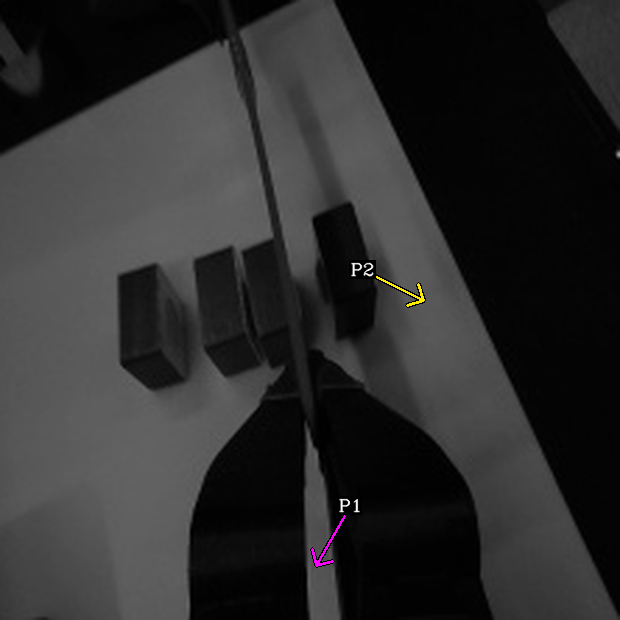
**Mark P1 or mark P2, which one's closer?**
Mark P1.

